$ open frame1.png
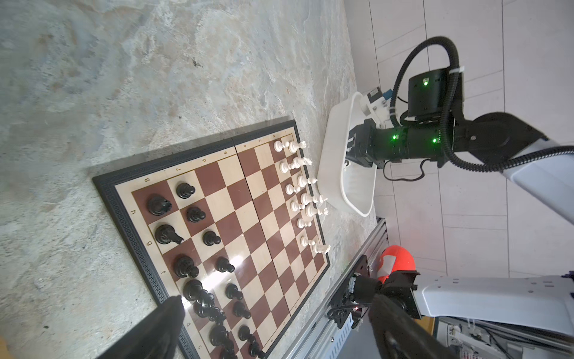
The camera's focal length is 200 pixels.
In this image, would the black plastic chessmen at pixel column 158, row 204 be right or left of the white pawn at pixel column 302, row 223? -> Left.
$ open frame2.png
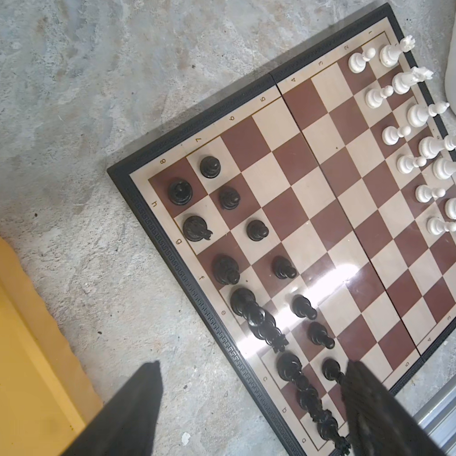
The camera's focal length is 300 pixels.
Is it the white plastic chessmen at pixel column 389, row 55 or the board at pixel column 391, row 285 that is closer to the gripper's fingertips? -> The board.
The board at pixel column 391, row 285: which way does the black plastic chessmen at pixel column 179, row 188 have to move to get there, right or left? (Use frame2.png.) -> Right.
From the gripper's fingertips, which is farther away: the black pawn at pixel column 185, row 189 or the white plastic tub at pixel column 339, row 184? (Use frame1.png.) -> The white plastic tub.
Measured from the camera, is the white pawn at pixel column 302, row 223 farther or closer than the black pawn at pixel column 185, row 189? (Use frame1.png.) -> Farther.
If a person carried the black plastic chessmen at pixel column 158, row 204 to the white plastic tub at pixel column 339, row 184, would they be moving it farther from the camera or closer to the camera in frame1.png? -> Farther.
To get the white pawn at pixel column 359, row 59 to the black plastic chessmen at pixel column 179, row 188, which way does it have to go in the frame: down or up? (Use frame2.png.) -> Down.
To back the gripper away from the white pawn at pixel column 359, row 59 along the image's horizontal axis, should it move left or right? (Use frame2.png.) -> Left.
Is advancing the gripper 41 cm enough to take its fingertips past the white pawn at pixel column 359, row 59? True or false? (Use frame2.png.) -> True.
